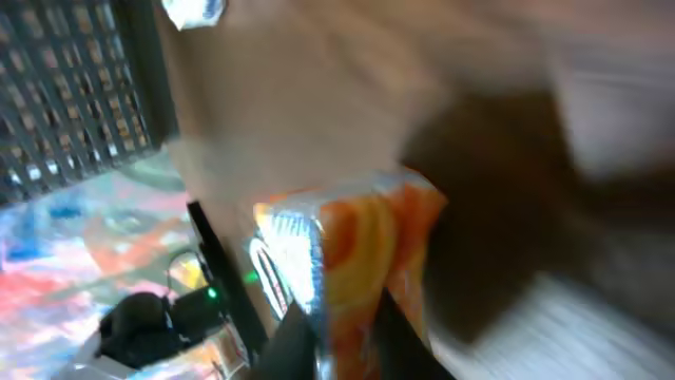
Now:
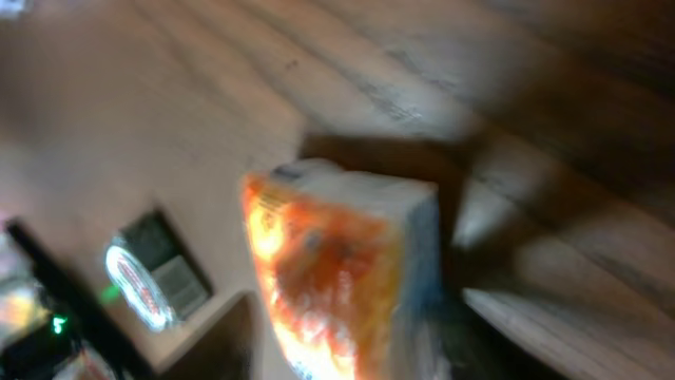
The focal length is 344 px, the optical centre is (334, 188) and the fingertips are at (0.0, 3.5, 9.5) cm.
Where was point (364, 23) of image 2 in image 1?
out of view
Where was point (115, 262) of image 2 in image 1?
[256, 253]
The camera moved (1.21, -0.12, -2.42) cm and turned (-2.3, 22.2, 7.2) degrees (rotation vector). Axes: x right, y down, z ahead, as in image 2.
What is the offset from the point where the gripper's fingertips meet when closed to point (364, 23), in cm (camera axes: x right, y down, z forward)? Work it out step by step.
Same point in image 1: out of view, so can't triangulate
Estimated depth ~ 8.4 cm
Right of the camera = (x - centre x) * depth / focal length = (364 - 334) * 8.4 / 344 = 0.7 cm
Down from the camera = (y - centre y) * depth / focal length = (23 - 188) * 8.4 / 344 = -4.0 cm
From the fingertips = (right, down, depth) - fingertips = (0.7, -4.0, 8.4) - (0.0, 3.5, 9.5) = (0.7, -7.5, -1.1) cm
Between the fingers? no
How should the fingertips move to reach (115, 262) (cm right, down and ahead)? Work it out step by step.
Same point in image 1: (256, 253)
Lens distortion: small
Corrected for the turn = (256, 253) rotated by (2.3, -22.2, -7.2) degrees = (106, 269)
Parallax in x = 106 - 115 = -9 px, too small to triangulate
Estimated depth ~ 21.4 cm
Right of the camera ~ -13.8 cm
Down from the camera ~ 4.7 cm
From the fingertips = (right, down, depth) - fingertips = (-13.8, 4.7, 21.4) - (0.0, 3.5, 9.5) = (-13.8, 1.2, 11.9) cm
Between the fingers? no
